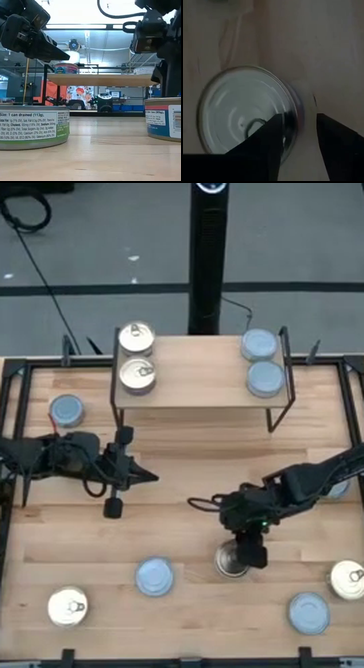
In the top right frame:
How far away along the pointing direction is the gold pull-tab tin @ [242, 115] from the gripper fingertips?
=> 1.1 cm
Which direction and how far sideways to align the fingertips with the gold pull-tab tin @ [242, 115]?
Options: left: 4.3 cm | right: 4.3 cm
=> left: 4.3 cm
